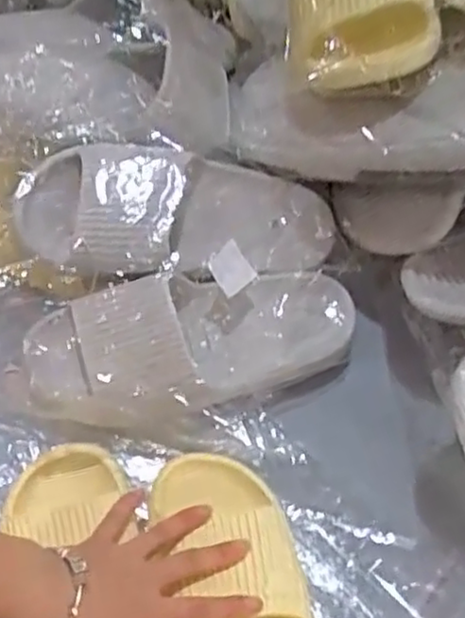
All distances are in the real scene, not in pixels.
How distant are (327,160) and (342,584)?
1.067 feet

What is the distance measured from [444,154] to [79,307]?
0.926 feet

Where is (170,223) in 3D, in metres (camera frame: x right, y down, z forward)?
(-0.048, -0.063, 0.520)

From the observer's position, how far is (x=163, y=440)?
0.539m

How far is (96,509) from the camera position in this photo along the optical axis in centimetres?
45.4

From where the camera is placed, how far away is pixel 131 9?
61.0cm

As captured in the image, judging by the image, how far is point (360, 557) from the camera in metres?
0.509

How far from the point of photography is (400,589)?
0.497m

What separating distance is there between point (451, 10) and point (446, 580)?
0.398 meters

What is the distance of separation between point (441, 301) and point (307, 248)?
11.6 centimetres

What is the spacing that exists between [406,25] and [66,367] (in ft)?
1.139

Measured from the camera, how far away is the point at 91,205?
517mm

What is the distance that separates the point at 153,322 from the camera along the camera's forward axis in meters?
0.506

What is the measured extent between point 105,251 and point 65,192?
0.054 m

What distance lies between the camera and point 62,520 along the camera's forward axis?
45.9cm

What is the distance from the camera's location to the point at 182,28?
0.632 metres

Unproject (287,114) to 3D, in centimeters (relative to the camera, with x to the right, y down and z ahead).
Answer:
(4.2, -15.7, 59.0)

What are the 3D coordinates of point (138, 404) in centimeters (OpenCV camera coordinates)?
(-7.1, 7.2, 49.9)
